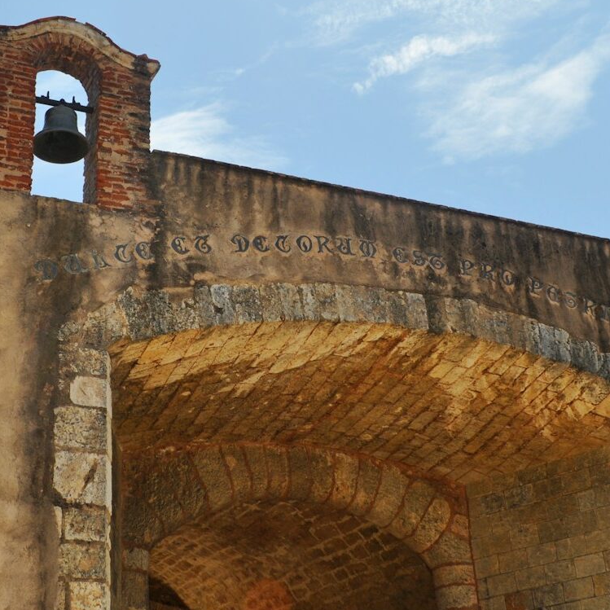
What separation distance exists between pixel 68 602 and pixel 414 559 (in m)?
3.71

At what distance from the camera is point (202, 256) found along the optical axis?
6254mm

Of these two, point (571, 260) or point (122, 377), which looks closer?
point (122, 377)

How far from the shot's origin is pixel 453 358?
698 centimetres

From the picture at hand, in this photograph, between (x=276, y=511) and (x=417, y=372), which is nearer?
(x=417, y=372)

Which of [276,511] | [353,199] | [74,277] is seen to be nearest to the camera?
[74,277]

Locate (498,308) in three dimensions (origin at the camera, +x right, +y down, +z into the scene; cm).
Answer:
(114, 2, 702)

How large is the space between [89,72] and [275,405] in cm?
228

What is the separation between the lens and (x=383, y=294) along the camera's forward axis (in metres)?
6.63

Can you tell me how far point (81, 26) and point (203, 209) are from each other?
1.22m

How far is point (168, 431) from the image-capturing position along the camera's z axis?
7464 mm

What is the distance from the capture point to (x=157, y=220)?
6233mm

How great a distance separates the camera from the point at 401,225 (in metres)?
6.99

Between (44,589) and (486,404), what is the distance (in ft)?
10.8

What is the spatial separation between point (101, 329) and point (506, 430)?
123 inches

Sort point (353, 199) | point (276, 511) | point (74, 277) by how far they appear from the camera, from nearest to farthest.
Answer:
point (74, 277) → point (353, 199) → point (276, 511)

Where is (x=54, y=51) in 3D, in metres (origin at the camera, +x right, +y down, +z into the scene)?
(-1.37, -1.38, 6.53)

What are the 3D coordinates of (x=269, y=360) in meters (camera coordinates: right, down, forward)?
(-0.20, 0.31, 6.67)

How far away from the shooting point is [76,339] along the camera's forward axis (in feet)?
18.7

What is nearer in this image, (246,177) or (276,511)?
(246,177)

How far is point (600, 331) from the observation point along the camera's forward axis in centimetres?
739

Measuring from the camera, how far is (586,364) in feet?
23.6

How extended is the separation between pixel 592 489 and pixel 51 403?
385 centimetres
